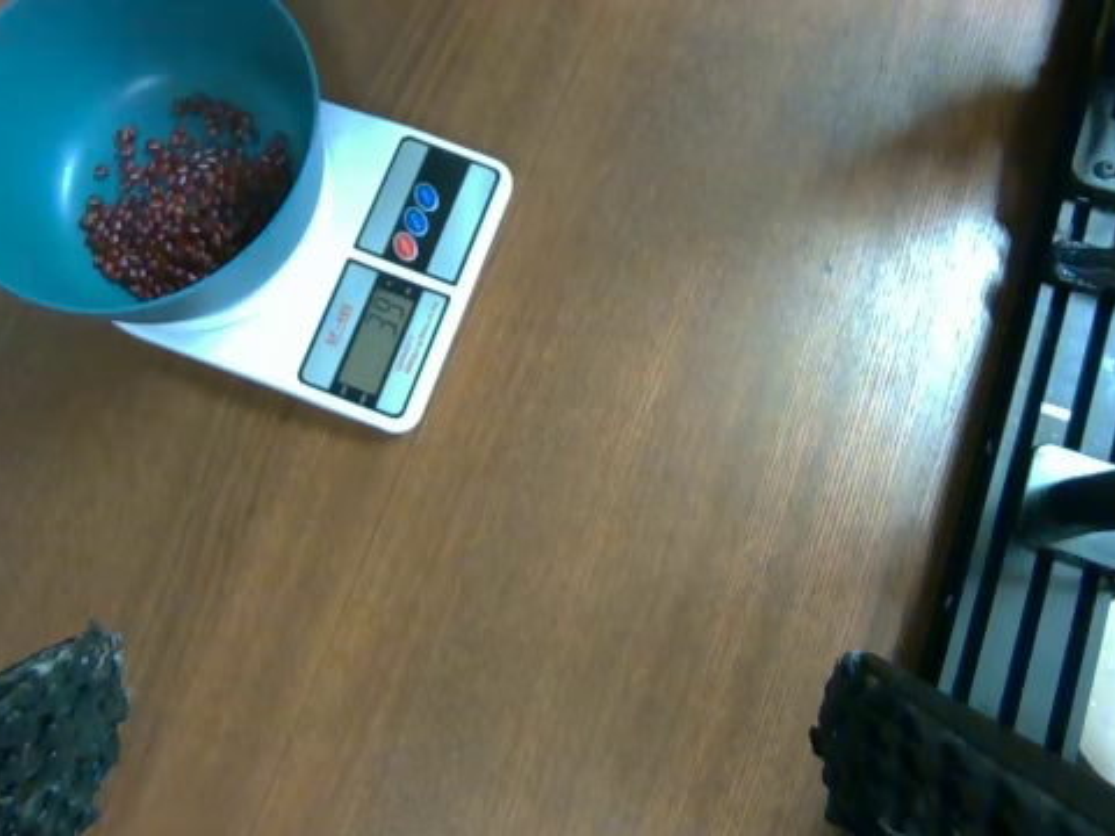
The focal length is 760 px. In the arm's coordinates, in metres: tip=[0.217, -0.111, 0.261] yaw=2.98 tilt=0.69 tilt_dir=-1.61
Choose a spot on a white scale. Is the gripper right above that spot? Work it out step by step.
White scale: pixel (340, 335)
Going straight down, the gripper lands at: (539, 618)
Error right in the image ≈ -0.096 m
Error up in the image ≈ 0.135 m
Image right, in the arm's axes = (cos(yaw), sin(yaw)) = (cos(2.98), sin(2.98)) = (-0.987, 0.161)
Image up, in the arm's axes = (-sin(yaw), cos(yaw)) = (-0.161, -0.987)
Move = error right × image right + error up × image up = -0.096 × (-0.987, 0.161) + 0.135 × (-0.161, -0.987) = (0.073, -0.149) m
New position = tip + move = (0.217, -0.111) + (0.073, -0.149) = (0.290, -0.260) m
Distance to move = √(0.073² + (-0.149)²) = 0.166 m
Lined up (within 0.02 m)? 0.166 ≥ 0.02, so no
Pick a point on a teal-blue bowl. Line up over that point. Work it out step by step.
Teal-blue bowl: pixel (77, 68)
Going straight down, the gripper lands at: (539, 618)
Error right in the image ≈ -0.217 m
Error up in the image ≈ 0.256 m
Image right, in the arm's axes = (cos(yaw), sin(yaw)) = (cos(2.98), sin(2.98)) = (-0.987, 0.161)
Image up, in the arm's axes = (-sin(yaw), cos(yaw)) = (-0.161, -0.987)
Move = error right × image right + error up × image up = -0.217 × (-0.987, 0.161) + 0.256 × (-0.161, -0.987) = (0.173, -0.288) m
New position = tip + move = (0.217, -0.111) + (0.173, -0.288) = (0.390, -0.399) m
Distance to move = √(0.173² + (-0.288)²) = 0.336 m
Lined up to begin with (within 0.02 m)? 0.336 ≥ 0.02, so no
